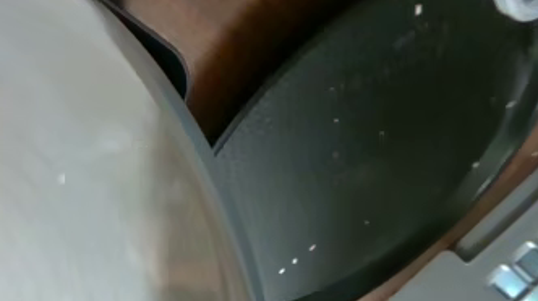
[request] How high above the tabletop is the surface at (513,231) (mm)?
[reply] 35
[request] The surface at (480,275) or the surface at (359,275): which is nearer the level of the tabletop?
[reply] surface at (359,275)
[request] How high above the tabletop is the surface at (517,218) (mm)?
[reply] 28
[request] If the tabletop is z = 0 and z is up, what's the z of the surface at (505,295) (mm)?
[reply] 82
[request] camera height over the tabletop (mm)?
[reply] 194
